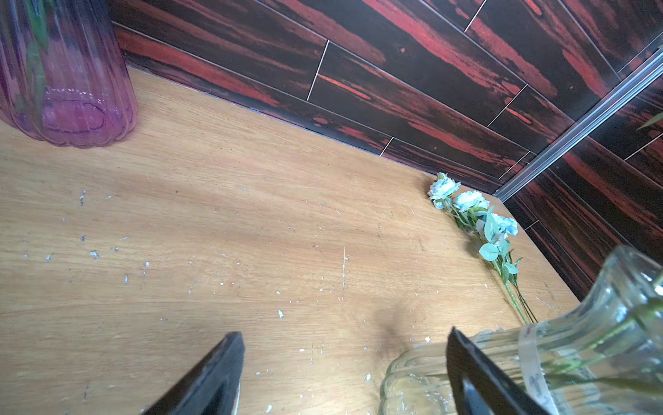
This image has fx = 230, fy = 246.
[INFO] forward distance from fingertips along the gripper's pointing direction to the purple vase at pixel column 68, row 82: 18.1cm
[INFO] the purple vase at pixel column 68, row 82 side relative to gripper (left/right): left
